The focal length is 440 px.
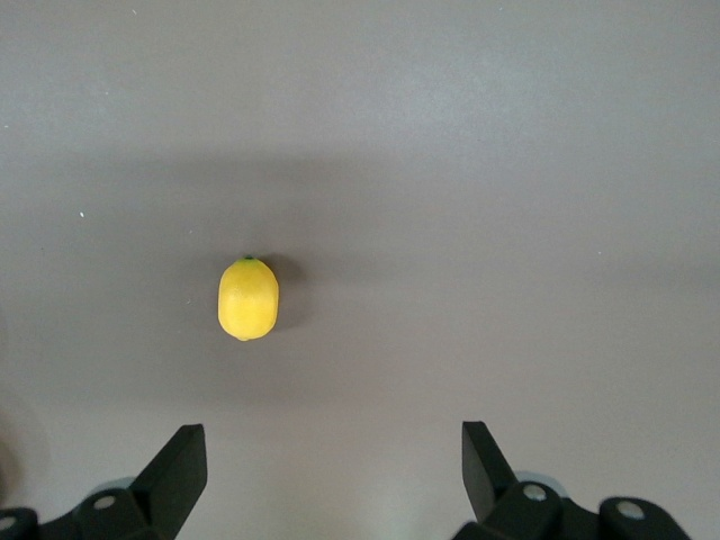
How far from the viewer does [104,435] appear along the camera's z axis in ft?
1.84

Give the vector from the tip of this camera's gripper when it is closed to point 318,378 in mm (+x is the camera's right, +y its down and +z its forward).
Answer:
(-42, 69, 362)

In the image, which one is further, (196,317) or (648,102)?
(196,317)

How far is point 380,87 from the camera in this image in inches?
16.67

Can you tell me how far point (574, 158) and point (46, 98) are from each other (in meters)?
0.54

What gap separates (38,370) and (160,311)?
0.18 meters

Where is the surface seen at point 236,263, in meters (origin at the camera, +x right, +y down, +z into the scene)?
(-0.131, -0.008, 0.451)

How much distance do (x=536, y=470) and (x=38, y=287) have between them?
64.8 cm

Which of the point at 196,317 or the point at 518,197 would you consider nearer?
the point at 518,197

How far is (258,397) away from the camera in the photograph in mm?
536

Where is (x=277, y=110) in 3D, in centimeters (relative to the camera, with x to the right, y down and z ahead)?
(-8.5, -16.0, 43.2)

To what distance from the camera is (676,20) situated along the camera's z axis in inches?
15.76

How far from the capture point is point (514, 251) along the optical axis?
0.47 meters

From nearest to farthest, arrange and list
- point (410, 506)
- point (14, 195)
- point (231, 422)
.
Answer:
point (14, 195), point (231, 422), point (410, 506)

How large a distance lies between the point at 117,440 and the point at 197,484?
0.52 metres

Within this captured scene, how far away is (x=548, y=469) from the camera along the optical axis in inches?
22.03

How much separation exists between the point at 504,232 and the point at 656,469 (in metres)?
0.39

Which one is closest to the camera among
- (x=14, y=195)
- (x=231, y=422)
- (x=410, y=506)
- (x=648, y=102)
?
(x=648, y=102)

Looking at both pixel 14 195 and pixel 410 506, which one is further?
pixel 410 506

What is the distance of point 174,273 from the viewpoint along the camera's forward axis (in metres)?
0.49

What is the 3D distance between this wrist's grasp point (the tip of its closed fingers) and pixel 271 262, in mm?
338

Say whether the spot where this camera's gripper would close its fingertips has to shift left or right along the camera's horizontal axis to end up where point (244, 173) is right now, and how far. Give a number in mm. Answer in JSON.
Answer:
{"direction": "left", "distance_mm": 112}

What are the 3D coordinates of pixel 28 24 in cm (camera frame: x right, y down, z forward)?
(-31.9, -23.6, 41.3)

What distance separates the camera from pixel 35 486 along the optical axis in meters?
0.59

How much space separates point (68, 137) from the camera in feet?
1.46

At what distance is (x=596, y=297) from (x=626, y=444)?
0.21 m

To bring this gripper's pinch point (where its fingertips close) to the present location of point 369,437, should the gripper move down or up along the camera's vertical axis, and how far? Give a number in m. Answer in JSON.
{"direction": "down", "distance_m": 0.150}
